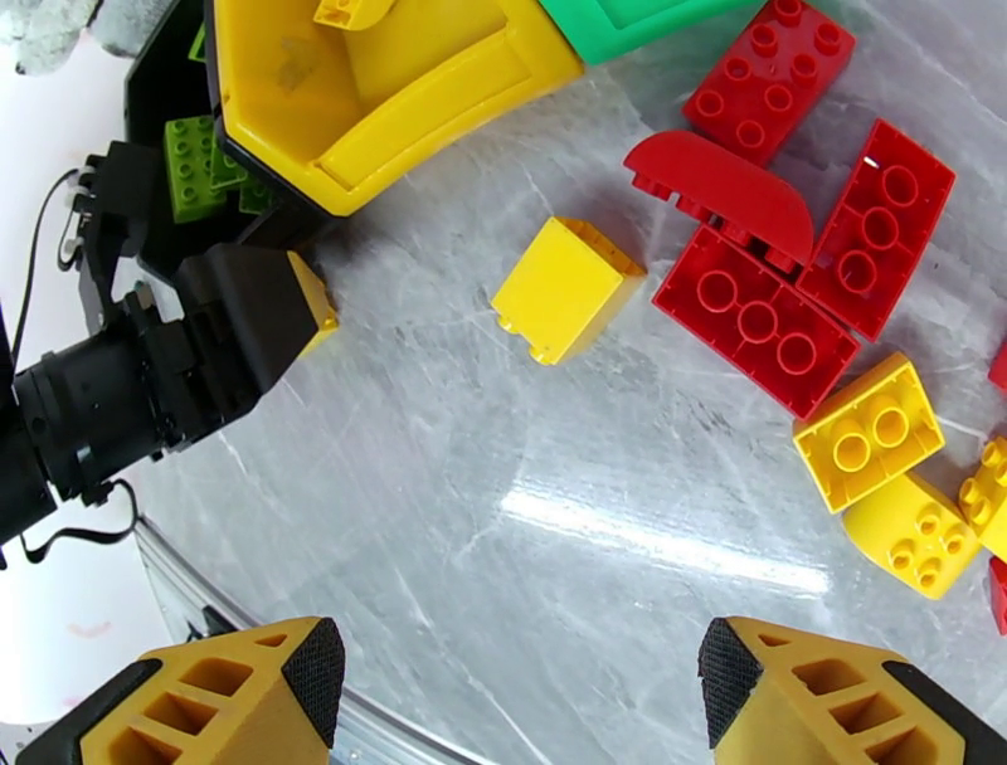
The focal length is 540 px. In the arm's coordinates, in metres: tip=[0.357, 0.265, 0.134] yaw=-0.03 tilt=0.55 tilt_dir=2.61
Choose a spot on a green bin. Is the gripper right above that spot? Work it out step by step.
Green bin: pixel (617, 25)
Spot straight below the gripper: (678, 451)
Error right in the picture ≈ -0.010 m
Error up in the picture ≈ 0.147 m
Picture right, in the arm's axes = (cos(yaw), sin(yaw)) = (cos(-0.03), sin(-0.03)) = (1.000, -0.030)
Picture up, in the arm's axes = (-sin(yaw), cos(yaw)) = (0.030, 1.000)
Move = error right · picture right + error up · picture up = -0.010 · (1.000, -0.030) + 0.147 · (0.030, 1.000) = (-0.006, 0.147) m
Goal = tip + move = (0.357, 0.265) + (-0.006, 0.147) = (0.351, 0.412) m
Distance to move = √((-0.006)² + 0.147²) = 0.147 m
Lined up (within 0.02 m)? 0.147 ≥ 0.02, so no
